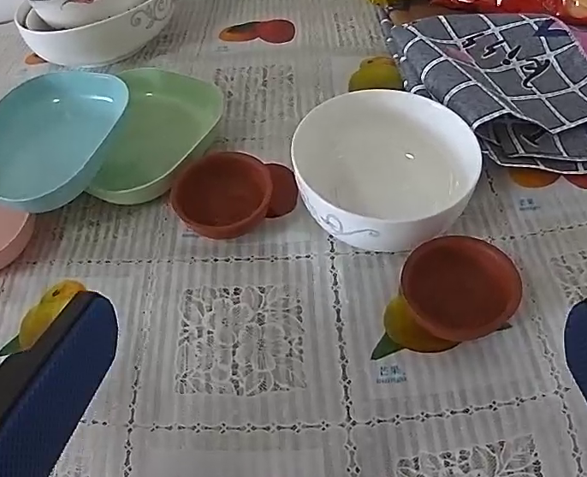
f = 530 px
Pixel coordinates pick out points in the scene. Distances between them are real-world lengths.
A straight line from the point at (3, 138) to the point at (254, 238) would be 24 centimeters long.
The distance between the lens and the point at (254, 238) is 37 centimeters.
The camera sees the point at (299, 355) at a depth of 31 centimeters.
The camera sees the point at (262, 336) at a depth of 32 centimeters.
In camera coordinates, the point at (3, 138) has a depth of 40 centimeters.
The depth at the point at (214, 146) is 43 centimeters.
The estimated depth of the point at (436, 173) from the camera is 35 centimeters.
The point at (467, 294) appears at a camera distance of 30 centimeters.
